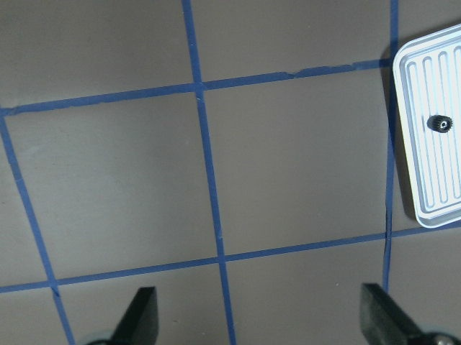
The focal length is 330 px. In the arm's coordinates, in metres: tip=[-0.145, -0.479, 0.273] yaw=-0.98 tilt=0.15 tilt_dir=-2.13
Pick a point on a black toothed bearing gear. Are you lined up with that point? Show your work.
Black toothed bearing gear: pixel (441, 123)
Where the gripper would land: (227, 163)
Offset right in the picture ≈ 0.272 m
Offset up in the picture ≈ 0.044 m
Picture right, in the arm's axes = (cos(yaw), sin(yaw)) = (cos(-0.98), sin(-0.98)) = (0.557, -0.830)
Picture up, in the arm's axes = (-sin(yaw), cos(yaw)) = (0.830, 0.557)
Move = offset right × picture right + offset up × picture up = 0.272 × (0.557, -0.830) + 0.044 × (0.830, 0.557) = (0.188, -0.201) m
New position = tip + move = (-0.145, -0.479) + (0.188, -0.201) = (0.043, -0.680) m
Distance to move = √(0.188² + (-0.201)²) = 0.275 m
Lined up (within 0.02 m)? 0.275 ≥ 0.02, so no
